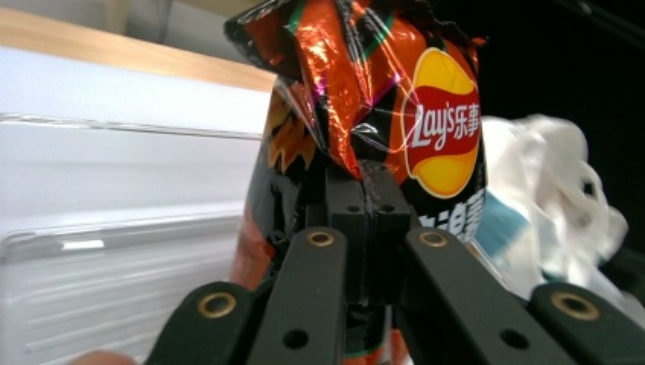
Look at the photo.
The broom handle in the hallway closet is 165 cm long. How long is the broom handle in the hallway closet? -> 165 cm long
I'm trying to tell which is farther from the camera, pixel [70, 239] or the chip bag at [381, 114]. -> pixel [70, 239]
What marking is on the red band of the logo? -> It has the word Lay's followed by Chinese characters in white.
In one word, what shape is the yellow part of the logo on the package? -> Round
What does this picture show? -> A black gripper is holding a shiny Lay's bag, with a clear plastic tray on the left and a crumpled white plastic bag on the right.
